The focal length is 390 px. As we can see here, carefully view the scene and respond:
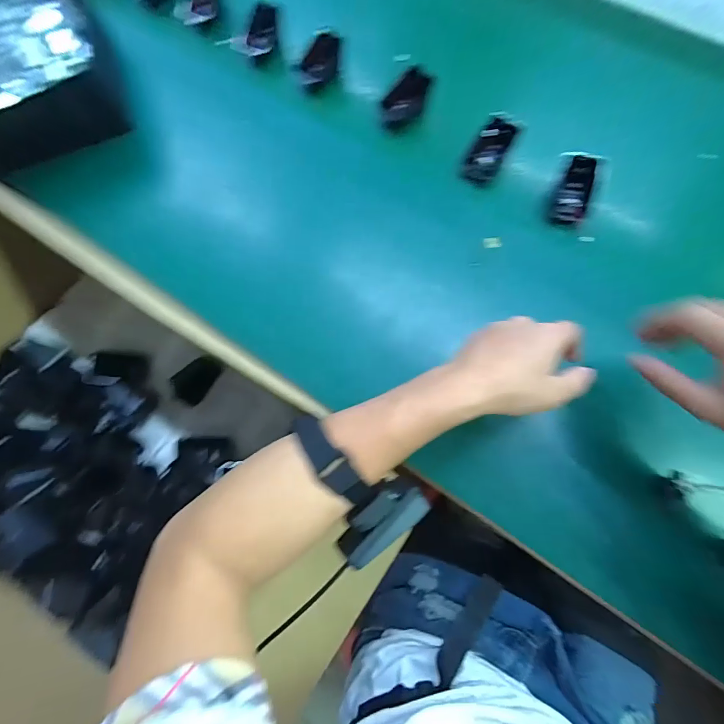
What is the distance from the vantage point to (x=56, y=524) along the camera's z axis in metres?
0.456

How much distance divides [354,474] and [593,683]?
13.74 inches

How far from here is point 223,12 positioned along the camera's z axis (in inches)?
22.03

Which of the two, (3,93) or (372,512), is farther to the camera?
(3,93)

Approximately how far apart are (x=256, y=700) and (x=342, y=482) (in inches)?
4.80

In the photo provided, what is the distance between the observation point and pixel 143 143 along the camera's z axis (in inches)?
21.41

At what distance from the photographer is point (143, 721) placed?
0.182 metres

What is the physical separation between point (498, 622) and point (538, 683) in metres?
0.059

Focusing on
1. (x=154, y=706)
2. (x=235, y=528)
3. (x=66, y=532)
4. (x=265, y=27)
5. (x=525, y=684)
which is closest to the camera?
(x=154, y=706)

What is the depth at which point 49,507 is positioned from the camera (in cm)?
45.5

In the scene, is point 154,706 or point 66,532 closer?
point 154,706

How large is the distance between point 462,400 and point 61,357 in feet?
1.880

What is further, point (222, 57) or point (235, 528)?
point (222, 57)

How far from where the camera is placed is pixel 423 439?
0.281 metres

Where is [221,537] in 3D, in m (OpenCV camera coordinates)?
(-0.089, 0.112, 0.249)

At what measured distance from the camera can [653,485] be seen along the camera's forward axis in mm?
369

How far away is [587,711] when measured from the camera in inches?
14.78

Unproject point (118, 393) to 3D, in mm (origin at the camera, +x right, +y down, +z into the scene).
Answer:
(-335, 44, 538)

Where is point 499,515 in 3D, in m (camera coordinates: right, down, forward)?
(0.135, 0.150, 0.384)

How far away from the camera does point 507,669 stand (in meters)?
0.398

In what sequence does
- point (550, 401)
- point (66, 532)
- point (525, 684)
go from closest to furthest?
1. point (550, 401)
2. point (525, 684)
3. point (66, 532)

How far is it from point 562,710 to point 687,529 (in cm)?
21.3

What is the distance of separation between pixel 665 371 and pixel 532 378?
0.381 ft
